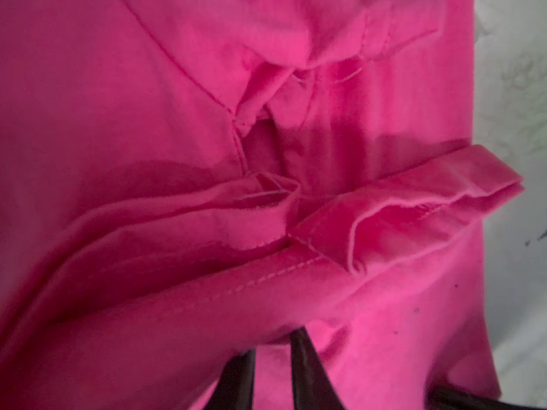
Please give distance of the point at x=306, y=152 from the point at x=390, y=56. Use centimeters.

4.8 cm.

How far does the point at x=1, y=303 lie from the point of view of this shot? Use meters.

0.063 m.

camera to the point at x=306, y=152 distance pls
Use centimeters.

9.3 cm.

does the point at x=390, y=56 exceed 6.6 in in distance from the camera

No.

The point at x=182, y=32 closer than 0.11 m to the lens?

Yes.

